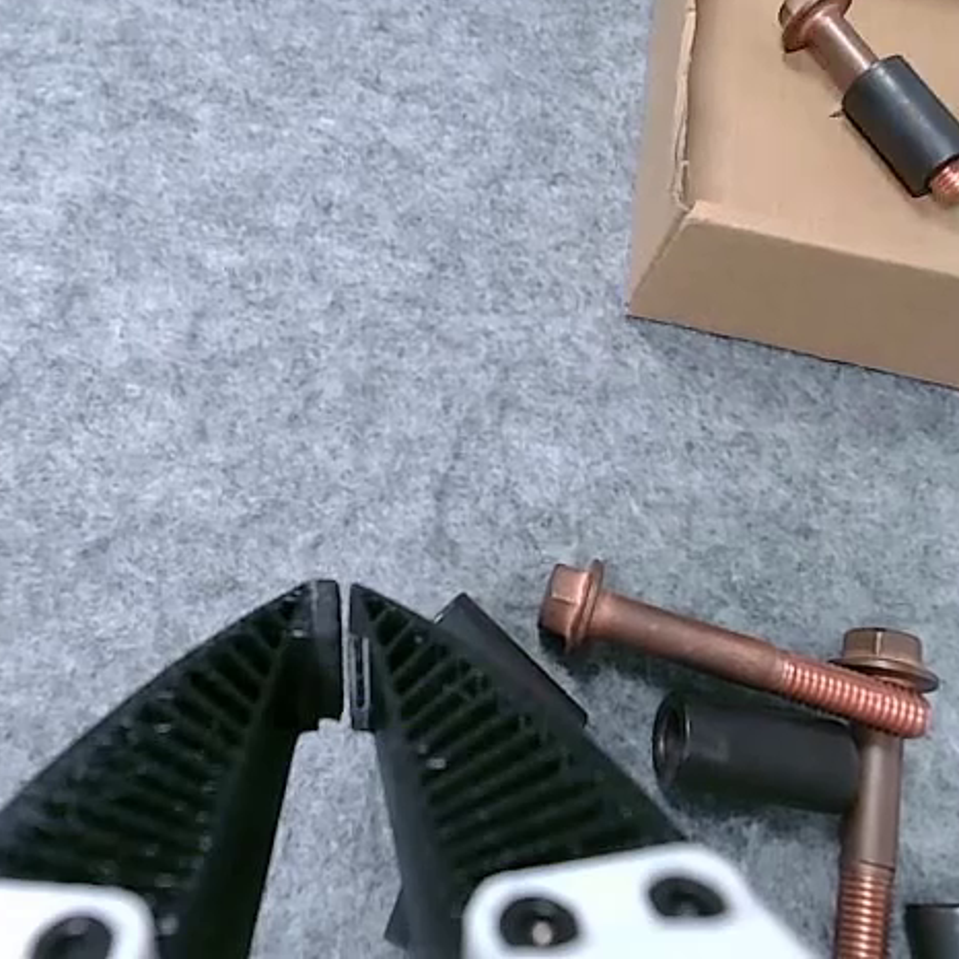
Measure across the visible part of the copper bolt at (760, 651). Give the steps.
Physical span ≈ 6.8 cm
Endpoints: (546, 595), (908, 691)
Apparent span = √((908 - 546)² + (691 - 595)²) = 375 px
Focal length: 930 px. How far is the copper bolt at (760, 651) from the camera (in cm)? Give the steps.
Distance from the camera = focal length · physical span / apparent span = 930 · 6.8 / 375 = 16.9 cm
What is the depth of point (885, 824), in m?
0.170
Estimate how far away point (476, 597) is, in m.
0.197
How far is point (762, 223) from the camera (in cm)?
19.0
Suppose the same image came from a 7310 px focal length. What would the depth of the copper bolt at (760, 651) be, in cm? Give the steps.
Distance from the camera = focal length · physical span / apparent span = 7310 · 6.8 / 375 = 132.6 cm
